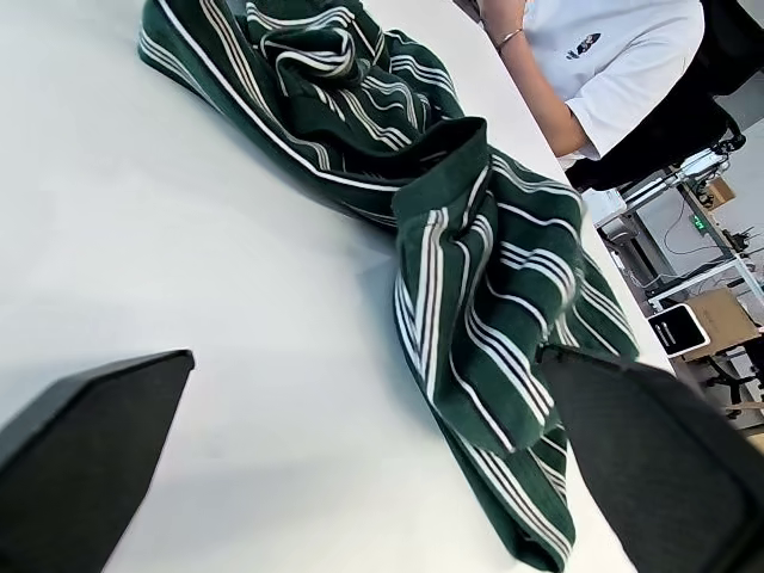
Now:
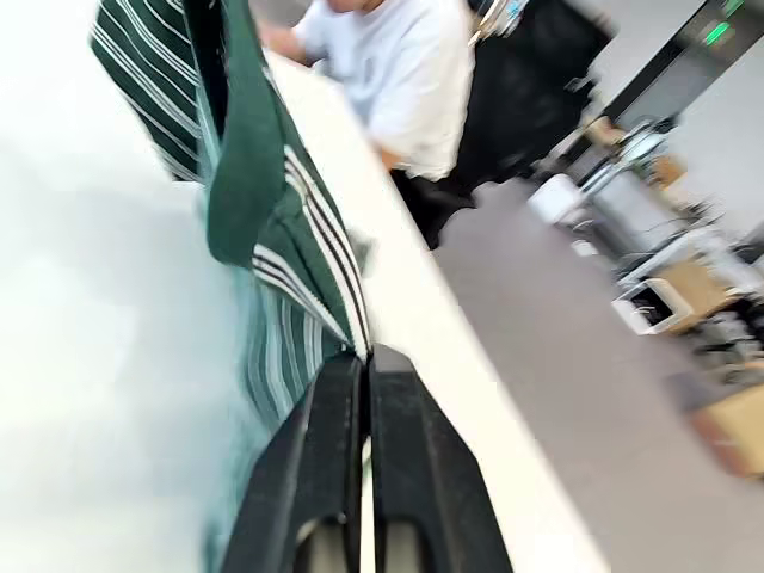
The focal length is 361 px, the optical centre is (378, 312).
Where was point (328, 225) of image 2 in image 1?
moved
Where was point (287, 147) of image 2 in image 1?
moved
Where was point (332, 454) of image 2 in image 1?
on the gripper
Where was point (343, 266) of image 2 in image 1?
moved
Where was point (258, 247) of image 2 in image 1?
moved
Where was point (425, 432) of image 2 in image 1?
on the gripper
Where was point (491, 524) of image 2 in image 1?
on the gripper
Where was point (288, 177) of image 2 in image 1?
moved
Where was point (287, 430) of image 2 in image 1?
on the gripper
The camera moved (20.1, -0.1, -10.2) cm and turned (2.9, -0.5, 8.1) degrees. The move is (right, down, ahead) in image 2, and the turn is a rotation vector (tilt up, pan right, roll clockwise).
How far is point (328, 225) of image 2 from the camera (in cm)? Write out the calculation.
Match in image 1: it moved, so can't triangulate
Depth ≈ 9.1 cm
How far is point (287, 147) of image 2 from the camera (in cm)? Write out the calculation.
Match in image 1: it moved, so can't triangulate
Depth ≈ 8.8 cm
